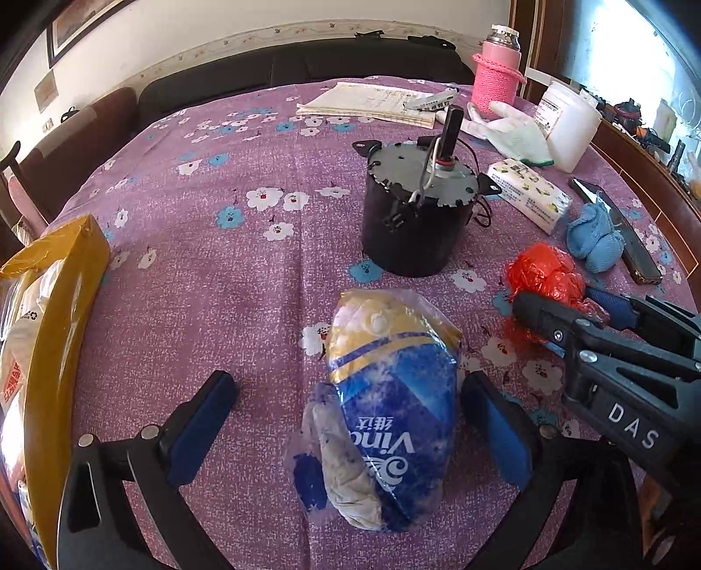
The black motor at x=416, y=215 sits 111 mm from the camera.
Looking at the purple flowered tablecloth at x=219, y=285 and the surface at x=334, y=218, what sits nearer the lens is the purple flowered tablecloth at x=219, y=285.
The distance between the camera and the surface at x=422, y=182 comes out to 102 mm.
